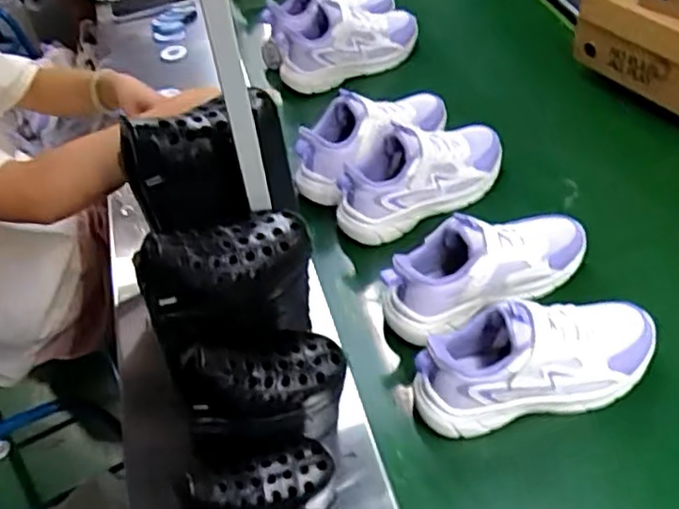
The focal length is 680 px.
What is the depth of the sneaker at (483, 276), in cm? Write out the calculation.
Edge pixels: (382, 310), (583, 226)
Physical size across the line of sight ≈ 23.7 cm
Apparent size = √((583 - 382)² + (310 - 226)²) = 218 px
Depth = focal length × physical size / apparent size = 680 × 23.7 / 218 = 73.9 cm
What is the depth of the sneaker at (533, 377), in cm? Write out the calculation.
Edge pixels: (412, 387), (656, 331)
Physical size across the line of sight ≈ 24.4 cm
Apparent size = √((656 - 412)² + (387 - 331)²) = 250 px
Depth = focal length × physical size / apparent size = 680 × 24.4 / 250 = 66.4 cm
